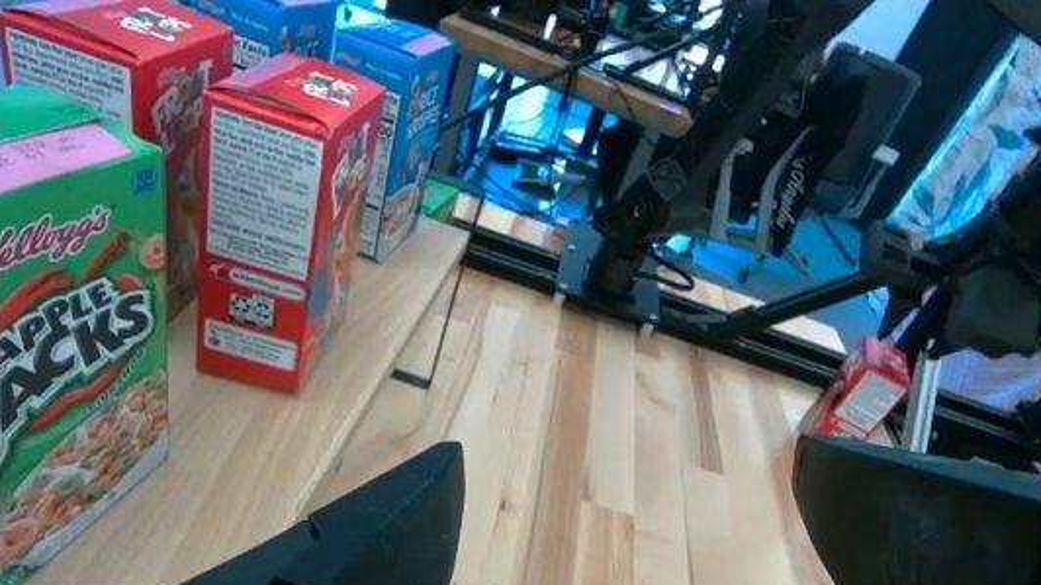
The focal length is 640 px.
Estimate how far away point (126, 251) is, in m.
0.168
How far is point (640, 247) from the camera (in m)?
0.709
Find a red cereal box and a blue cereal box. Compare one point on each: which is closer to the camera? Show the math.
Red cereal box: pixel (292, 114), depth ≈ 21.1 cm
Blue cereal box: pixel (392, 49), depth ≈ 32.0 cm
Depths: 21.1 < 32.0
Closer to the camera: red cereal box
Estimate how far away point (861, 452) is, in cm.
8.8
